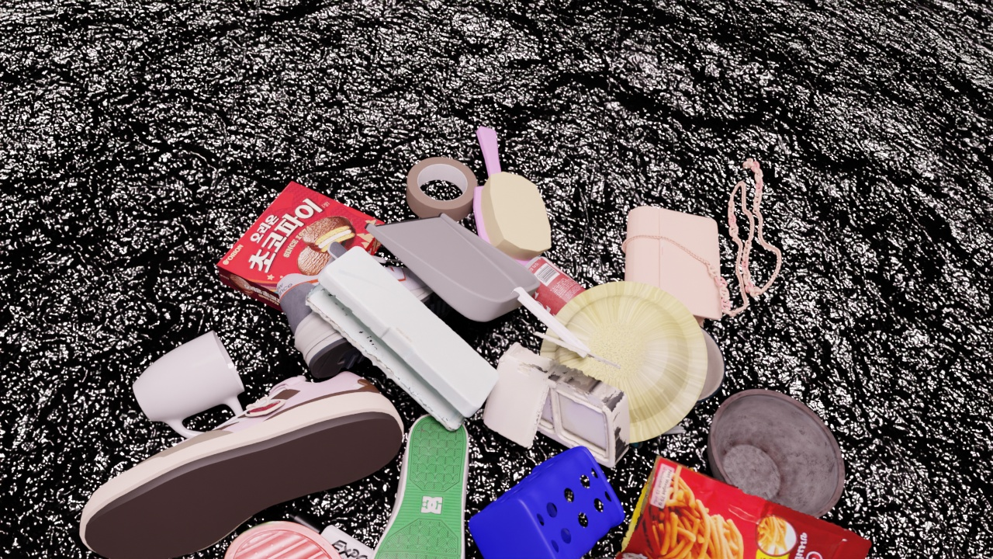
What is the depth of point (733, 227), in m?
0.81
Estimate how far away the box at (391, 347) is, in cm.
69.5
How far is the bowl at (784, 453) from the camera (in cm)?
77.2
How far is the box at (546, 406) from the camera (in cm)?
70.3
